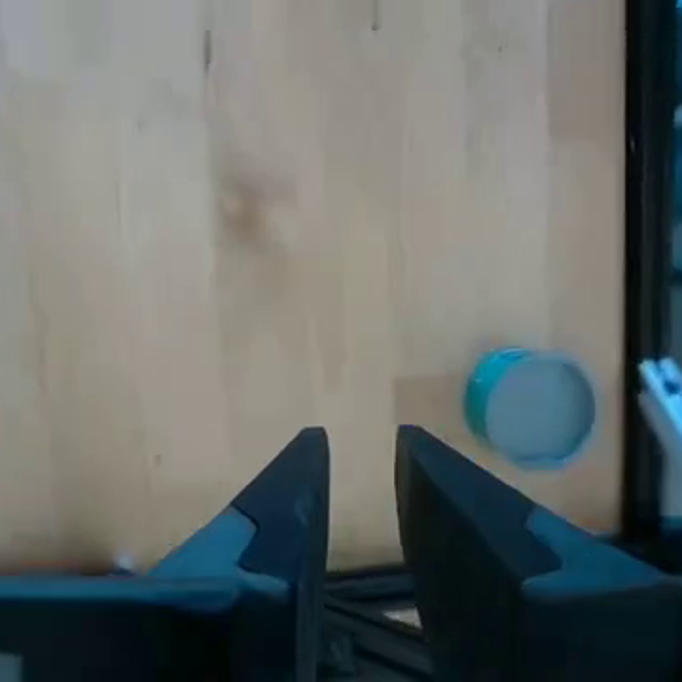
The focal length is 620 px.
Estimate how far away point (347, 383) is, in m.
0.344
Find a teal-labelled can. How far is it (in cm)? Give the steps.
Location: (531, 396)
Edge pixels: (465, 408), (595, 408)
Size in pixels = 595 - 465 = 130 px
True size ≈ 6.9 cm
Depth = focal length × true size / size in pixels = 620 × 6.9 / 130 = 32.9 cm
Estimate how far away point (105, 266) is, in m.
0.318
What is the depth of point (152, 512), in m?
0.337
